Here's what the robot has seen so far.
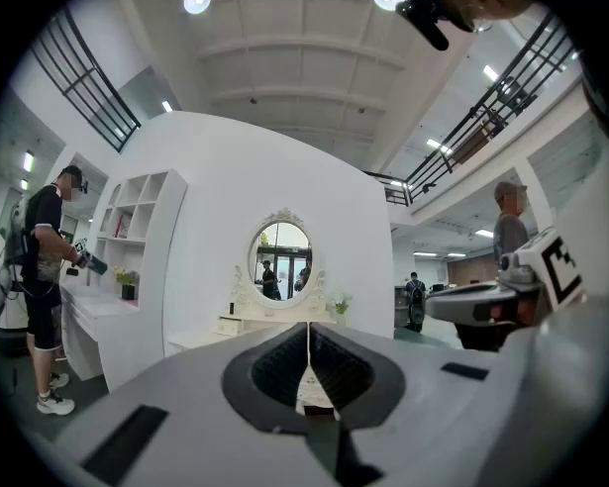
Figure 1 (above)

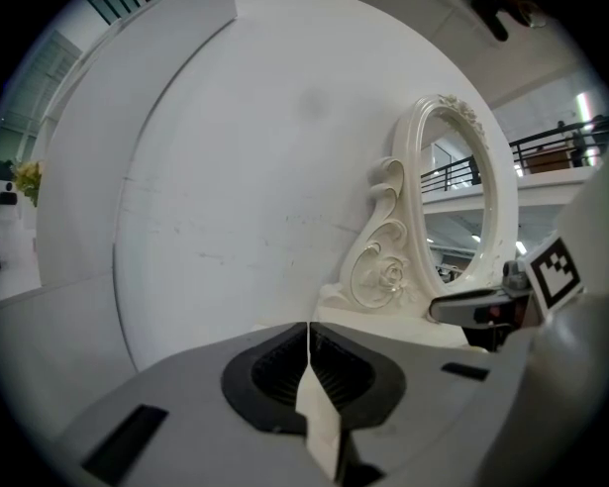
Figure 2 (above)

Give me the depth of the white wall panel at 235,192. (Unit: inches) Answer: Maybe 11.6 inches.
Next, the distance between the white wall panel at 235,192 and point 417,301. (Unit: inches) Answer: Straight line: 19.3 inches.
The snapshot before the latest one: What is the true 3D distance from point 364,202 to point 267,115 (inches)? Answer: Best guess: 190.8 inches.
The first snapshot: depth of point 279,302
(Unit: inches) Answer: Approximately 36.5 inches.
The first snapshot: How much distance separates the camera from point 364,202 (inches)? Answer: About 47.5 inches from the camera.
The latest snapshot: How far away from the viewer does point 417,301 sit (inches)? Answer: Estimated at 11.7 inches.
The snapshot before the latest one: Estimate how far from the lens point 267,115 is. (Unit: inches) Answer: 150.2 inches.
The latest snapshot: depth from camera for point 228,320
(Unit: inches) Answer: Estimated at 12.1 inches.
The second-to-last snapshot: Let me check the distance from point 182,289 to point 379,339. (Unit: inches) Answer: About 53.6 inches.
